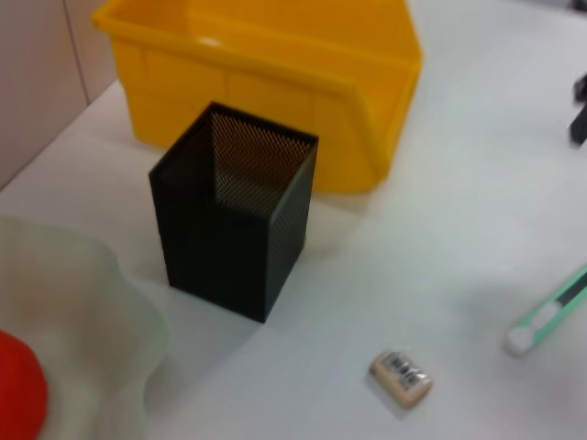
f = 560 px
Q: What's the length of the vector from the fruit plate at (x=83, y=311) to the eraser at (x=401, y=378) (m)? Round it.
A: 0.20 m.
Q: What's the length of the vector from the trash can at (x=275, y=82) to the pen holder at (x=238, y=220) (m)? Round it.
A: 0.12 m.
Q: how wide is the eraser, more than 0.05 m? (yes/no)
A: No.
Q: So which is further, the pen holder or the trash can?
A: The trash can.
